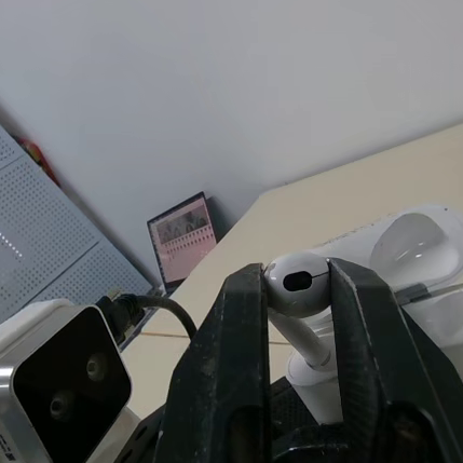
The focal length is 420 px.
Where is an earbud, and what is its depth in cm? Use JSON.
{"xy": [296, 277], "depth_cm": 9.6}
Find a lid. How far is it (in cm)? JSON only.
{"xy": [425, 245], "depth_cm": 10.8}
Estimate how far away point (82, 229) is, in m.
1.412
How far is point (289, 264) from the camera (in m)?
0.098
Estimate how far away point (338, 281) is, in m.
0.089
